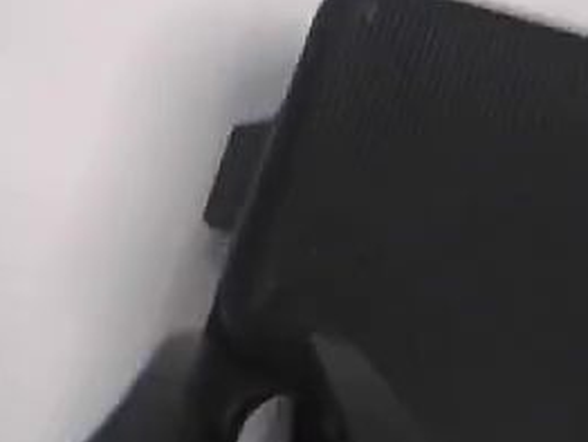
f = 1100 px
What's the depth to point <508, 137>?
[A] 14 inches
[B] 9 inches
[C] 5 inches
[D] 23 inches
Answer: [B] 9 inches
What's the depth to point <389, 106>?
[A] 18 inches
[B] 9 inches
Answer: [B] 9 inches
What's the depth to point <411, 124>?
[A] 4 inches
[B] 6 inches
[C] 9 inches
[D] 12 inches
Answer: [C] 9 inches
What's the depth to point <153, 261>?
[A] 23 inches
[B] 5 inches
[C] 11 inches
[D] 46 inches
Answer: [C] 11 inches
What's the depth to point <353, 68>?
[A] 6 inches
[B] 13 inches
[C] 4 inches
[D] 9 inches
Answer: [D] 9 inches
What's the depth to point <90, 126>?
[A] 11 inches
[B] 8 inches
Answer: [A] 11 inches
Estimate the distance that separates point <411, 124> and point <90, 126>.
[A] 18 inches
[B] 8 inches
[C] 2 inches
[D] 4 inches
Answer: [D] 4 inches
